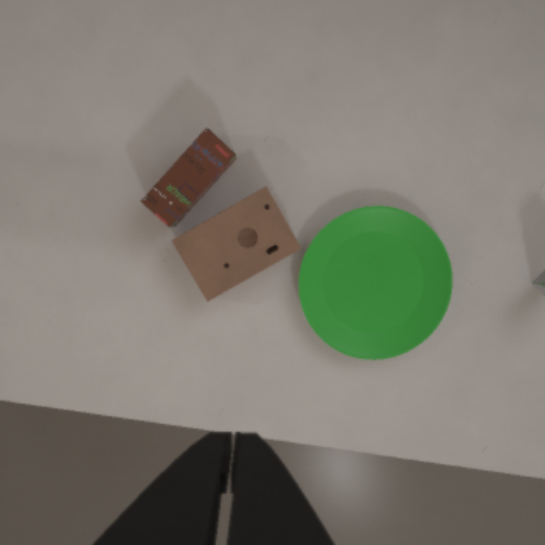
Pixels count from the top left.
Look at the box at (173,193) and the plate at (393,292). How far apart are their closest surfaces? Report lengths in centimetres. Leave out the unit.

10

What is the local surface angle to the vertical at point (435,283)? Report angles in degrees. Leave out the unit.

70

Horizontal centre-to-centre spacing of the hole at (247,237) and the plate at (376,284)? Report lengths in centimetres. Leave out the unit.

12

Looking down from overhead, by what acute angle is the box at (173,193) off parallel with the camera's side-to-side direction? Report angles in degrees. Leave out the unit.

47

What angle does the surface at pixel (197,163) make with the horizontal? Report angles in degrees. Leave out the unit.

0

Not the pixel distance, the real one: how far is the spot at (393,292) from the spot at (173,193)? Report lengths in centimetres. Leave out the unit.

22

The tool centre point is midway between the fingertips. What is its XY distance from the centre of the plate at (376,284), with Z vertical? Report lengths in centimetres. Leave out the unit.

12

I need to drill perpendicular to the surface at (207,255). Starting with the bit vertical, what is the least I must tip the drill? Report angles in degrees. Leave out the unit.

0

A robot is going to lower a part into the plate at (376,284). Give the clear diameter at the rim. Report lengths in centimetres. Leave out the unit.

14

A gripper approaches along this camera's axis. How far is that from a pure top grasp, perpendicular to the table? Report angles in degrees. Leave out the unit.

8

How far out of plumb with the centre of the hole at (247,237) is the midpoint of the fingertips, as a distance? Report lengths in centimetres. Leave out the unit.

6

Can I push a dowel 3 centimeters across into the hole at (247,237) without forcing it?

nope

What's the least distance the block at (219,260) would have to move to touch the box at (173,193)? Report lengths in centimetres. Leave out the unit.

1

